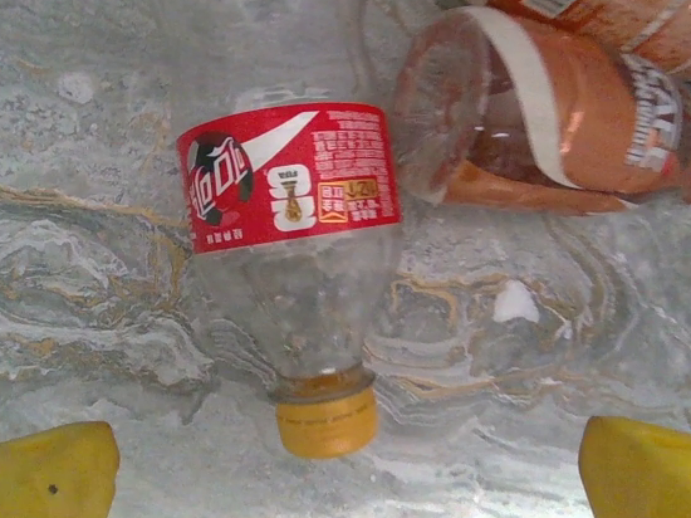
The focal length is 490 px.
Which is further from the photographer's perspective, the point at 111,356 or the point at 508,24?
the point at 111,356

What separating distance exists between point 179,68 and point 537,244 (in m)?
0.152

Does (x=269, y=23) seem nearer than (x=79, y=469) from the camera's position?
No

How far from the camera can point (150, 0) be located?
164 millimetres

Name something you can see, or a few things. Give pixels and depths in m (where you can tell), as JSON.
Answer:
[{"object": "red label", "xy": [289, 175], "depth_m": 0.117}, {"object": "red-labelled bottle", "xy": [289, 201], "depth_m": 0.117}, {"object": "clear bottle", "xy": [302, 293]}]

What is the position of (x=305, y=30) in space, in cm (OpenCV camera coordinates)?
(-1.0, -5.7, 12.3)

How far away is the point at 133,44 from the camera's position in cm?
16.2

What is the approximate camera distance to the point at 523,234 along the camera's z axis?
0.204 meters

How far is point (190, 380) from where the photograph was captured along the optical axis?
168mm

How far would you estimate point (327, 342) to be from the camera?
5.15 inches

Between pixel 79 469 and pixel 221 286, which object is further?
pixel 221 286

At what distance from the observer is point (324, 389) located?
0.449 feet

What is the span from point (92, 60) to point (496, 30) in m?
0.126

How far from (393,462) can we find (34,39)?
192 mm

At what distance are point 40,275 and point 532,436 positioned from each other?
195 millimetres

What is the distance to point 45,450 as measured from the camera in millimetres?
76

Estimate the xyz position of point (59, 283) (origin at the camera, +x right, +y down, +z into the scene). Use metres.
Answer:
(-0.092, 0.008, 0.156)

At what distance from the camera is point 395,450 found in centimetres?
18.9
